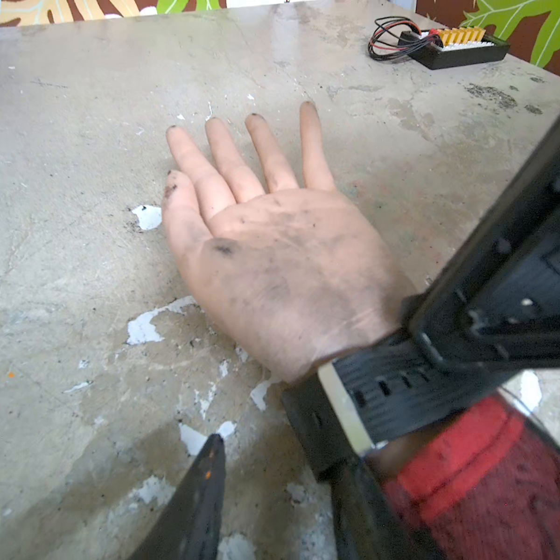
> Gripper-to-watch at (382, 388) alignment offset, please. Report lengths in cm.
2.8 to the right, 2.3 up
